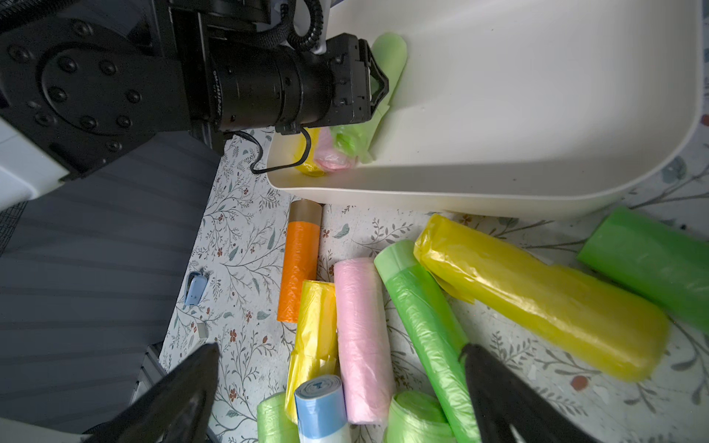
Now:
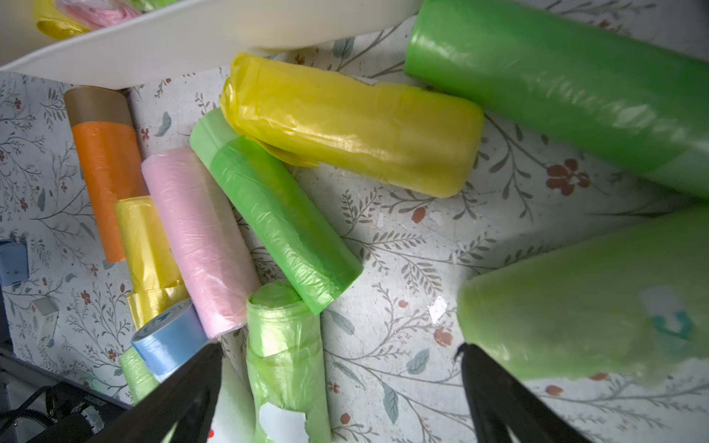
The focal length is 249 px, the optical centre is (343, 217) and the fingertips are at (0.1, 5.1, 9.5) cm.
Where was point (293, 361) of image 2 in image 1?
out of view
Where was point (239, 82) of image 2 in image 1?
[433, 234]
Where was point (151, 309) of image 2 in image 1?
[304, 373]
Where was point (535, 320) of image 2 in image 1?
out of view
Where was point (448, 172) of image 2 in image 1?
[631, 361]
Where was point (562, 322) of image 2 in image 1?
out of view
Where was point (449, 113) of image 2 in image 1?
[631, 309]
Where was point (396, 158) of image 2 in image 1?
[573, 331]
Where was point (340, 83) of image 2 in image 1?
[519, 257]
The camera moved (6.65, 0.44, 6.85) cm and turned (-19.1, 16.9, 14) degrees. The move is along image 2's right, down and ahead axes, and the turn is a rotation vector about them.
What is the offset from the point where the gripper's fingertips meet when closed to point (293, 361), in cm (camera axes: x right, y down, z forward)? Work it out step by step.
In image 1: out of view, so can't triangulate
Depth ≈ 16.5 cm
Right of the camera ≈ -3.3 cm
Down from the camera ≈ 8.9 cm
Offset = (right, down, depth) - fingertips = (-3.3, 8.9, 16.5) - (0.1, 5.1, 9.5) = (-3.4, 3.8, 7.0) cm
Would closing now pinch that exact spot? no
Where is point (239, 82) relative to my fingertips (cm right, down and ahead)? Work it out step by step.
In image 1: (433, 234)
Lens distortion: small
Corrected for the turn = (433, 234) rotated by (19.1, -16.9, -14) degrees = (349, 138)
Disparity in x = 349 - 239 = 110 px
Pixels from centre = 349 - 343 = 6 px
Depth = (focal length · move right - pixels from centre · move ahead) / disparity = (249 · 6.65 - 6 · 6.85) / 110 = (1655.85 - 41.1) / 110 = 1614.75 / 110 = 14.7 cm
Right of the camera ≈ -6.1 cm
Down from the camera ≈ -7.4 cm
Offset = (right, down, depth) - fingertips = (-6.1, -7.4, 14.7) - (0.1, 5.1, 9.5) = (-6.2, -12.5, 5.2) cm
Would closing now pinch that exact spot? no
